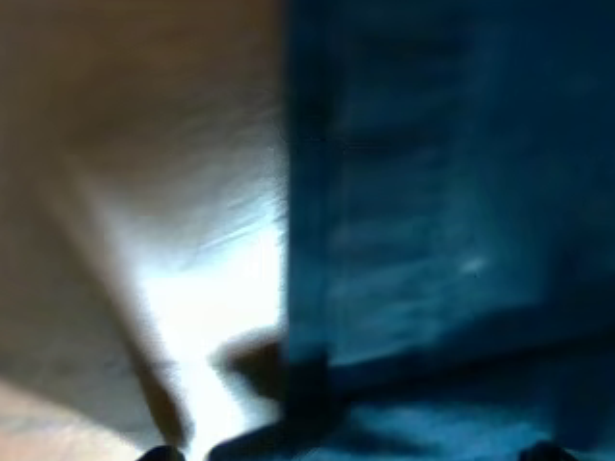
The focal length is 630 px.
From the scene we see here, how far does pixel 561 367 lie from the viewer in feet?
0.305

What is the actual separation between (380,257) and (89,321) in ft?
0.124

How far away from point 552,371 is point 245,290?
0.049m

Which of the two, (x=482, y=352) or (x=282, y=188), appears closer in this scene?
(x=282, y=188)

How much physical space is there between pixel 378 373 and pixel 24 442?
5.4 cm

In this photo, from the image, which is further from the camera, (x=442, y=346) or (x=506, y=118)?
(x=442, y=346)

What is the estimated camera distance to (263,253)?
77mm

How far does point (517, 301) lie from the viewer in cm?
8.5

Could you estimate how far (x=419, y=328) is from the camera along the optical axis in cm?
8.7

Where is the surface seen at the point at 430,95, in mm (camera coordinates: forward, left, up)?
(66, -13, 14)

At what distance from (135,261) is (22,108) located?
0.021 metres

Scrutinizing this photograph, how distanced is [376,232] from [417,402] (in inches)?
1.28

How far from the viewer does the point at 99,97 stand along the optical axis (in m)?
0.063

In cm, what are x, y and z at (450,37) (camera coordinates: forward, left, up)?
(6.2, -1.4, 1.9)

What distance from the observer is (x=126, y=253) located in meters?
0.075

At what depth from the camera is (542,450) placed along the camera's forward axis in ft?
0.278

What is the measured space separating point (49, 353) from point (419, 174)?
0.053 metres

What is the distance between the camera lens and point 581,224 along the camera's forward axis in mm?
78

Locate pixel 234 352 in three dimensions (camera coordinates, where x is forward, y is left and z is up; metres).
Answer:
(0.087, 0.010, -0.017)

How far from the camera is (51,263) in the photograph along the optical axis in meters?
0.075

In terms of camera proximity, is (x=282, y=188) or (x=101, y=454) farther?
(x=101, y=454)
